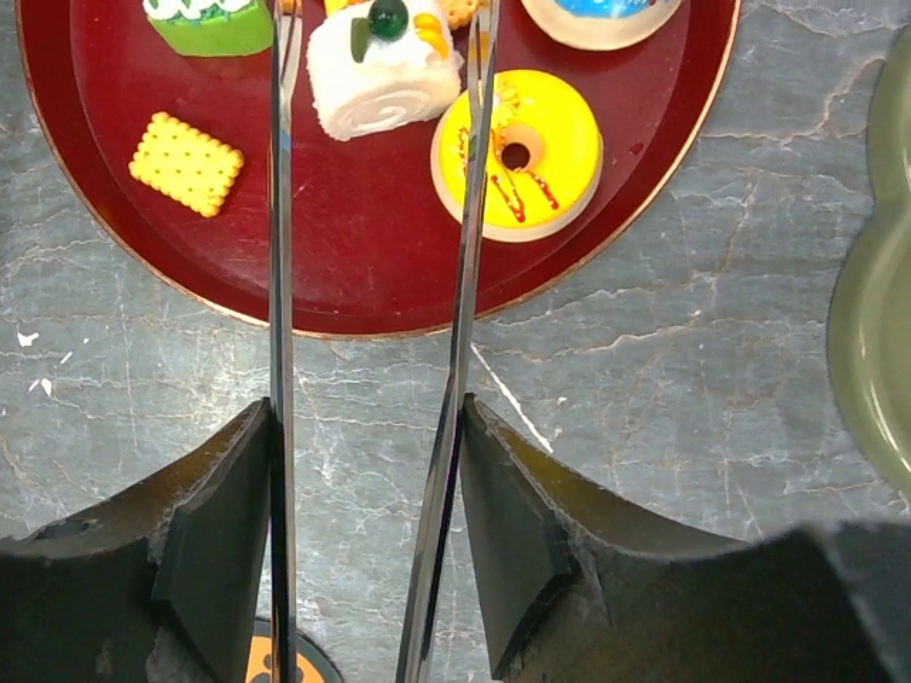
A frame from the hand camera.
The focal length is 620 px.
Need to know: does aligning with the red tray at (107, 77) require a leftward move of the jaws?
Yes.

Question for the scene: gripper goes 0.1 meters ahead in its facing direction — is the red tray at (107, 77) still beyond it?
Yes.

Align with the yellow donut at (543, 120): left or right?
Right.

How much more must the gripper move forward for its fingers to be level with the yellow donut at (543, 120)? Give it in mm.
139 millimeters.

